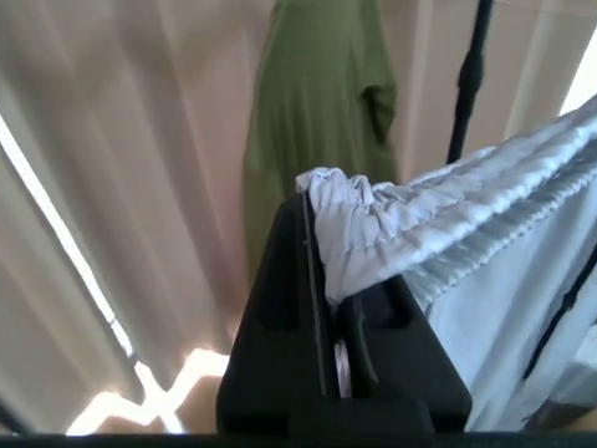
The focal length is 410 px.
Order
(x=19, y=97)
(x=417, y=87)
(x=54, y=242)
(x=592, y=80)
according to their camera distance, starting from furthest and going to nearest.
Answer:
(x=592, y=80)
(x=417, y=87)
(x=54, y=242)
(x=19, y=97)

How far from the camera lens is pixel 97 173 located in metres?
0.66

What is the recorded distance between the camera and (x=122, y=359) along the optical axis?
3.044 ft

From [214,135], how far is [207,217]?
0.584ft

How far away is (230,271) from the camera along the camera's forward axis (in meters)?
0.94

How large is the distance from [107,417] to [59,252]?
56.3 cm

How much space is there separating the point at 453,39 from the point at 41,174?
32.08 inches

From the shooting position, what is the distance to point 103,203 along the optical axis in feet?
2.27

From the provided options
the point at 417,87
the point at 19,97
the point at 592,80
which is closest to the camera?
the point at 19,97

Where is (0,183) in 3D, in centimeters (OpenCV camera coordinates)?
(-44.6, -6.1, 58.4)

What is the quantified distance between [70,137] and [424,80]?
2.282 ft

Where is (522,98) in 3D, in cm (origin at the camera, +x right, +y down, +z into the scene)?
(59.7, -33.5, 108.6)

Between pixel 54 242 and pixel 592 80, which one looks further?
pixel 592 80

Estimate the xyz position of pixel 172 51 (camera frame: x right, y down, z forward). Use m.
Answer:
(-0.192, -0.261, 0.601)

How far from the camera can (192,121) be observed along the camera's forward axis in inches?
26.85

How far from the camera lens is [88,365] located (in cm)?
92.4

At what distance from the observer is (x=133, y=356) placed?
931mm

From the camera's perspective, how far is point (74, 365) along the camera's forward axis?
2.994 feet

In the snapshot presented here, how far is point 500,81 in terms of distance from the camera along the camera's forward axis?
1.00 metres

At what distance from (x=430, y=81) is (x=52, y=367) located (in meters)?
1.04

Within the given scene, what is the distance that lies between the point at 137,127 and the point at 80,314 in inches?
16.45
